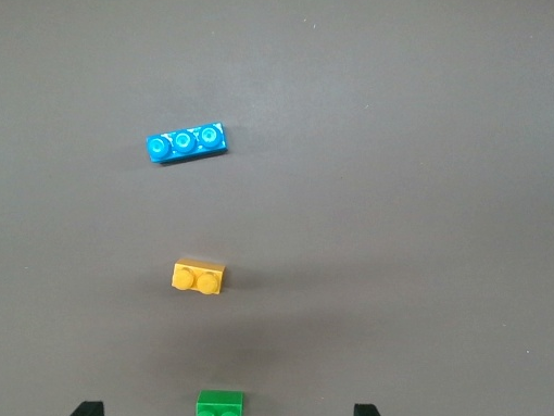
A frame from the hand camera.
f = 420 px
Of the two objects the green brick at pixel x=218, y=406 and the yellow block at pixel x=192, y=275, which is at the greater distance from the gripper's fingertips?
green brick
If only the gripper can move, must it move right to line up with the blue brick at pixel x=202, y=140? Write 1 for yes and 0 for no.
0
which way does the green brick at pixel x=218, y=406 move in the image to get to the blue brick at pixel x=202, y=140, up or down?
up
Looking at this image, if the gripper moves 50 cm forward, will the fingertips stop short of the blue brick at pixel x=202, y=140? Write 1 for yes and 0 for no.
0
